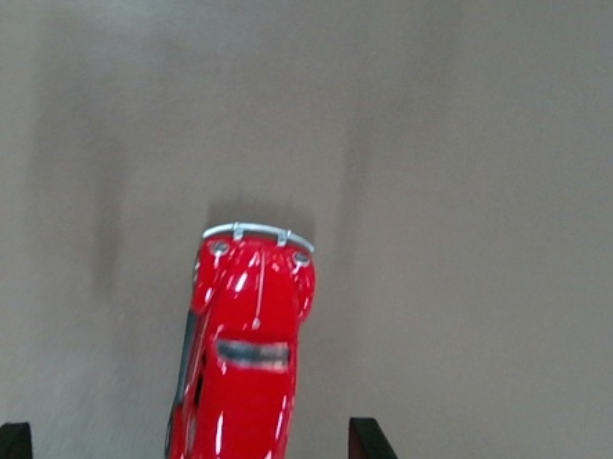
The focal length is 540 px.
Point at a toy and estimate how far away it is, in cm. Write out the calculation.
Location: (255, 270)
Endpoints: (181, 360), (295, 379)
Size in pixels = sqrt((295 - 181)^2 + (379 - 360)^2) = 116 px
Real size: about 4.5 cm
Depth = focal length * real size / size in pixels = 540 * 4.5 / 116 = 20.9 cm
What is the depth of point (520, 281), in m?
0.230
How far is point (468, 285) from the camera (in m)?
0.228
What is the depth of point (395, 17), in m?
0.210
